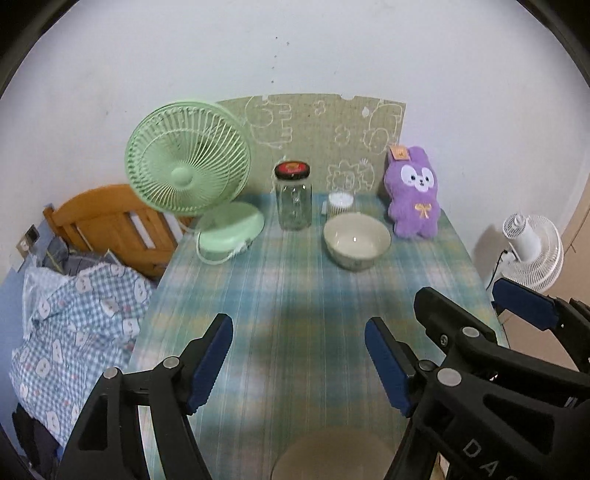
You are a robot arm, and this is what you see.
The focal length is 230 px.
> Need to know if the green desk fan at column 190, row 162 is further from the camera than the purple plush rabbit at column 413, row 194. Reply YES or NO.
NO
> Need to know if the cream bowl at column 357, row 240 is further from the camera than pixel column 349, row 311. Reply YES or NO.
YES
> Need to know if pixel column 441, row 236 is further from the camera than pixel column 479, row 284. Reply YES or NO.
YES
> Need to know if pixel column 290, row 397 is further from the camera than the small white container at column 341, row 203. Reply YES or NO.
NO
